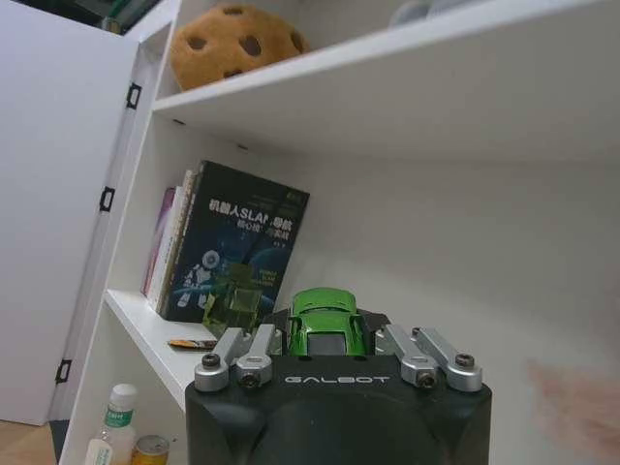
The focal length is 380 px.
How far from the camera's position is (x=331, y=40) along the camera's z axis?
27.59 inches

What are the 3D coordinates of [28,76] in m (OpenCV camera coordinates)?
(-1.220, -0.707, 1.657)

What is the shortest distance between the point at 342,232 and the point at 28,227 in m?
1.717

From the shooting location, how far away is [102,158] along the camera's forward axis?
1.796m

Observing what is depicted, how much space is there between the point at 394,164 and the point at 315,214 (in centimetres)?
17.1

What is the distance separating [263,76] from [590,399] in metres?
0.424

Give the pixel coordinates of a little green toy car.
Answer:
(325,325)

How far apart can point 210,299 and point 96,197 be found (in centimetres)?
149.4

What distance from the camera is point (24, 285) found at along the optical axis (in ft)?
5.659

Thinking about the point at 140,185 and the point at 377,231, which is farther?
the point at 140,185

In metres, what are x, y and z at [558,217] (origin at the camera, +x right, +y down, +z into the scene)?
(0.251, -0.019, 0.373)

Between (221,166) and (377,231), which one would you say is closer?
(377,231)

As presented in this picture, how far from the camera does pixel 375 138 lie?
48.1cm

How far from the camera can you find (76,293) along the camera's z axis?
182.8 cm

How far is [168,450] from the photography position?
672 mm

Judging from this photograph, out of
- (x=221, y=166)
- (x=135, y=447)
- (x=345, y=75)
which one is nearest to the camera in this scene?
(x=345, y=75)

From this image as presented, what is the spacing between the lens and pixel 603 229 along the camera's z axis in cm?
34.4

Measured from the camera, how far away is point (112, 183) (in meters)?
1.846
